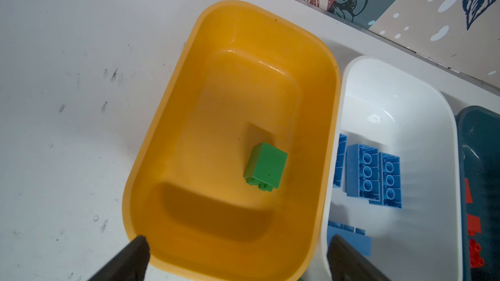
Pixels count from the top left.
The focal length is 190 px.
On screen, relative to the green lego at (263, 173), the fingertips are lower.
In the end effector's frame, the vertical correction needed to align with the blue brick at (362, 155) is 4.1cm down.
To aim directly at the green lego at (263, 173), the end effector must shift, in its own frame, down.
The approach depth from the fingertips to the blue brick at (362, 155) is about 14.4cm.
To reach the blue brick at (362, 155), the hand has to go right.
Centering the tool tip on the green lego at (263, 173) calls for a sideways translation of 3.0cm right.
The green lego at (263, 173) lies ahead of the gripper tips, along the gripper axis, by 9.9cm.
